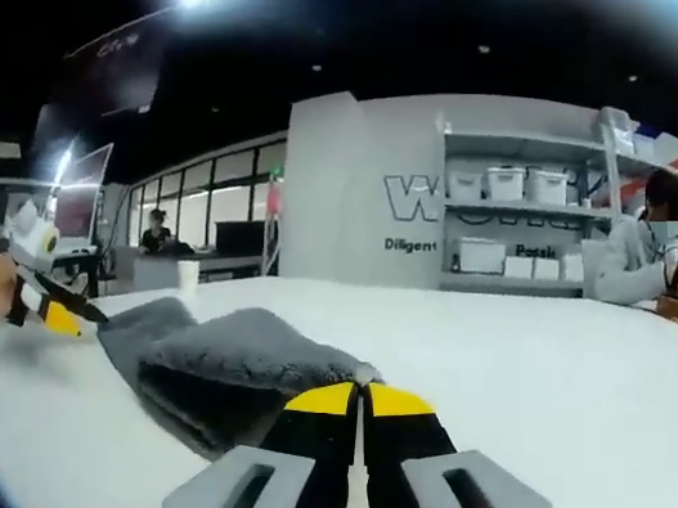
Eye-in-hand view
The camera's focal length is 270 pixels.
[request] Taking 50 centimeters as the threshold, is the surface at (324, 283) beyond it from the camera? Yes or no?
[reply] Yes.
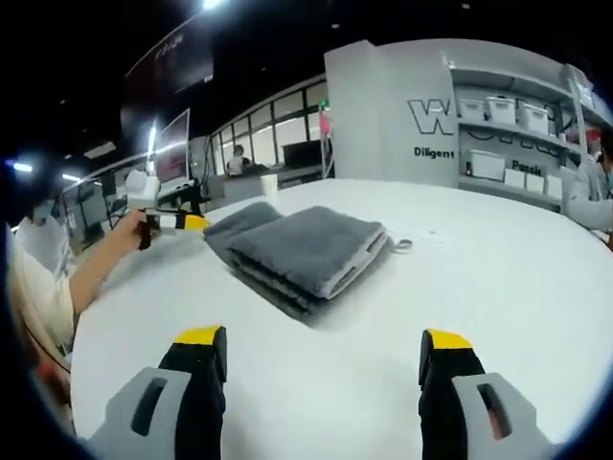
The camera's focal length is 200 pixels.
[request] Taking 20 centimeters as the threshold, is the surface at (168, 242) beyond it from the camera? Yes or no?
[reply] Yes.
